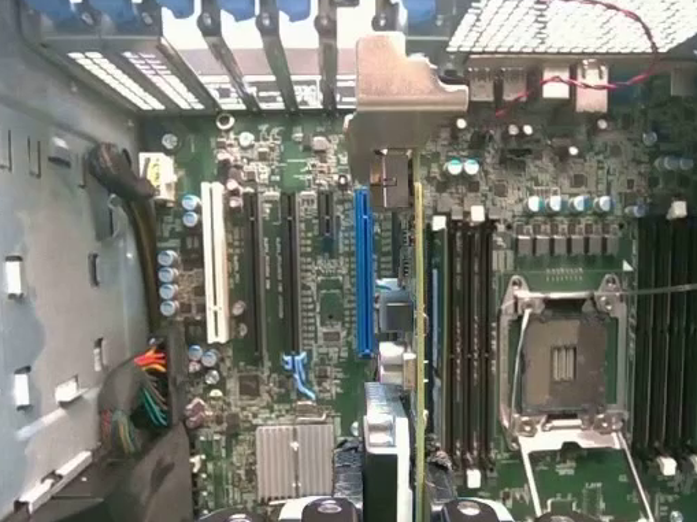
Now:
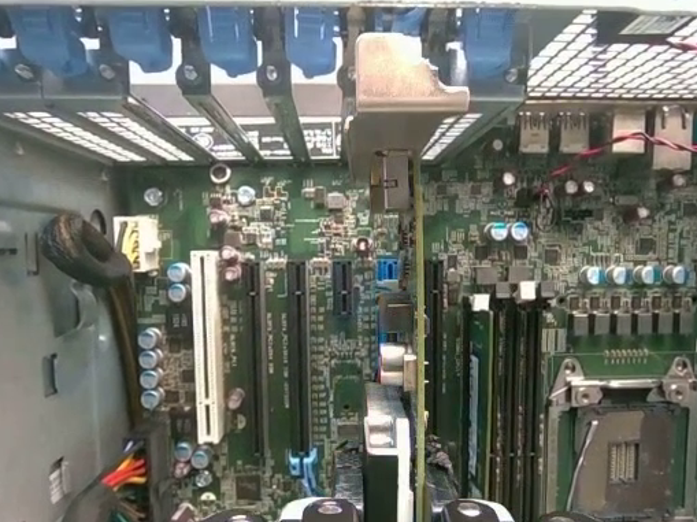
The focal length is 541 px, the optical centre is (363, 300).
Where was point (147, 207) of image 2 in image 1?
[164, 149]
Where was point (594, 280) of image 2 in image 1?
[535, 207]
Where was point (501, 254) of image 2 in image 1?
[458, 188]
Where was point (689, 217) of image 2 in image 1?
[614, 157]
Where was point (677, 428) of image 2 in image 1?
[608, 334]
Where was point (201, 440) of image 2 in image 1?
[211, 340]
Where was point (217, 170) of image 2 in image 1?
[222, 118]
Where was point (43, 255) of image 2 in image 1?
[89, 173]
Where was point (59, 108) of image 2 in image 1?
[109, 49]
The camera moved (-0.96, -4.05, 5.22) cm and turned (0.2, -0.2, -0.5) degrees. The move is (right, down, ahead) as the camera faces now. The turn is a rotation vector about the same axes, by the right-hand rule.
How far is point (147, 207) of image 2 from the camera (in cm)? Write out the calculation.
Same point in image 1: (164, 149)
Lens distortion: small
Without the rotation = (164, 149) rotated by (-0.2, 0.2, 0.5) degrees = (168, 150)
Disparity in y = 150 - 207 = -57 px
Pixels from centre = 150 - 300 = -150 px
Depth = (focal length * move down - pixels from centre * move ahead) / disparity = (541 * (-4.05) - (-150) * 5.22) / (-57) = (-2191.05 - (-783)) / (-57) = -1408.05 / (-57) = 24.7 cm
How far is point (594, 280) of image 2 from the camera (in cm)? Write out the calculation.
Same point in image 1: (535, 207)
Lens distortion: small
Without the rotation = (535, 207) rotated by (-0.2, 0.2, 0.5) degrees = (538, 210)
Disparity in y = 210 - 280 = -70 px
Pixels from centre = 210 - 300 = -90 px
Depth = (focal length * move down - pixels from centre * move ahead) / disparity = (541 * (-4.05) - (-90) * 5.22) / (-70) = (-2191.05 - (-469.8)) / (-70) = -1721.25 / (-70) = 24.6 cm
